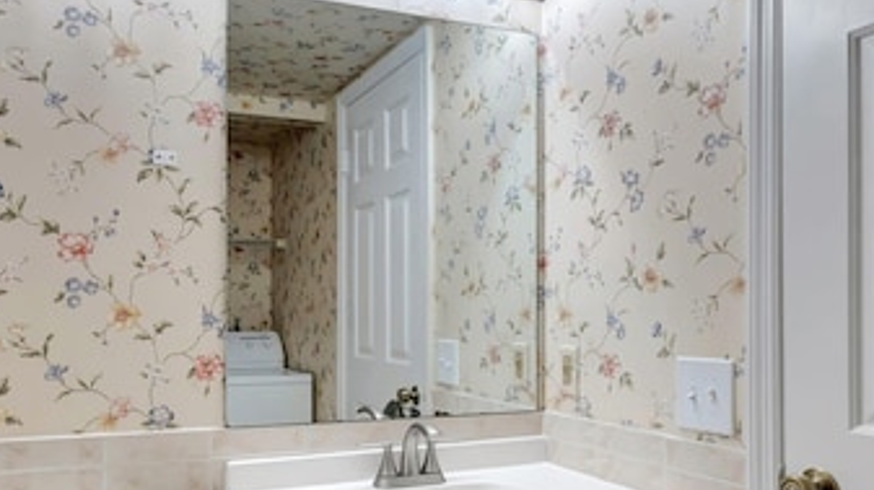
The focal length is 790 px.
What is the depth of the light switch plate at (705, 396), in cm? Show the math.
Endpoints: (706, 357), (706, 435)
Real size ≈ 13.7 cm
Size in pixels = 435 - 357 = 78 px
Distance = focal length × real size / size in pixels = 790 × 13.7 / 78 = 138.8 cm
